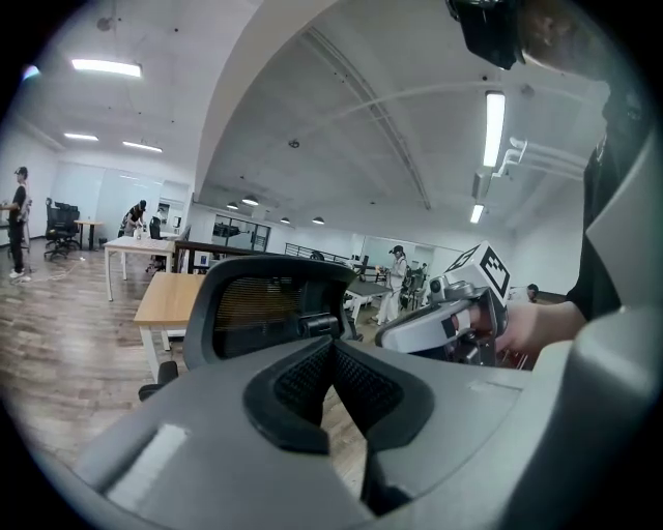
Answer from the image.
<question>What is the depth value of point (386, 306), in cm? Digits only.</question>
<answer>302.5</answer>
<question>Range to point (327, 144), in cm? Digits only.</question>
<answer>301.2</answer>
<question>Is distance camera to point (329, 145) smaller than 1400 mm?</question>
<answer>No</answer>
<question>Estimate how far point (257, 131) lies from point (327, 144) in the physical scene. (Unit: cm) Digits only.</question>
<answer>164.0</answer>
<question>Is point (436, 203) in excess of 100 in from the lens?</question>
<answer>Yes</answer>
